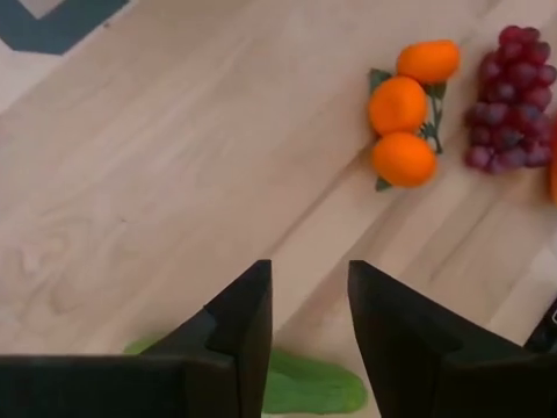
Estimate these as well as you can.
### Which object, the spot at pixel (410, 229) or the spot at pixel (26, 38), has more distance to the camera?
the spot at pixel (410, 229)

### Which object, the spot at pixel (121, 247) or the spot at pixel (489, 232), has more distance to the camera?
the spot at pixel (489, 232)

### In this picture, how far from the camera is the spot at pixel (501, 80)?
11.8 inches

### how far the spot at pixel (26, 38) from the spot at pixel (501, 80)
13.6 inches

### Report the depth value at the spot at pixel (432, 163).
10.3 inches

